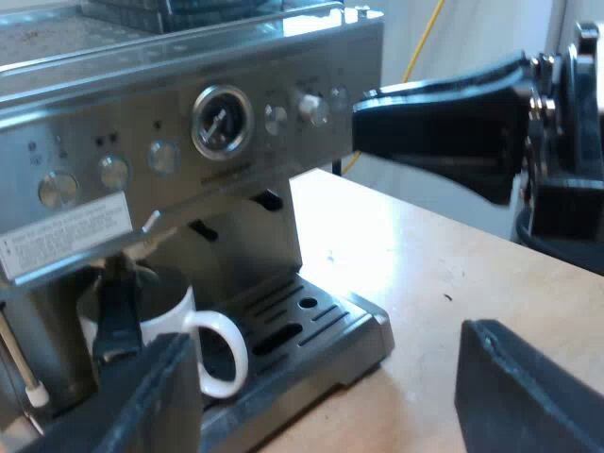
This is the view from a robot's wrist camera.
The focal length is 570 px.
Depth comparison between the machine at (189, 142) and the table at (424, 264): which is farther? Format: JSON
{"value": "table"}
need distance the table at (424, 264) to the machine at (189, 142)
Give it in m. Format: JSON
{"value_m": 0.446}
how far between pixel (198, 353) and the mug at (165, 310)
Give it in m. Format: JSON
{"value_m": 0.054}
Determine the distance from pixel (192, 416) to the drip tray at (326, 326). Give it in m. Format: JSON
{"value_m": 0.417}
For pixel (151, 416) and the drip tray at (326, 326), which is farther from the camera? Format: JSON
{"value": "drip tray at (326, 326)"}
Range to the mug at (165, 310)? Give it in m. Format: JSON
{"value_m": 0.410}
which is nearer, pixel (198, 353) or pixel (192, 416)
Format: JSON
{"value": "pixel (192, 416)"}
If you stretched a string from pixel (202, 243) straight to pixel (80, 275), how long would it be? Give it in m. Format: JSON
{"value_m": 0.112}
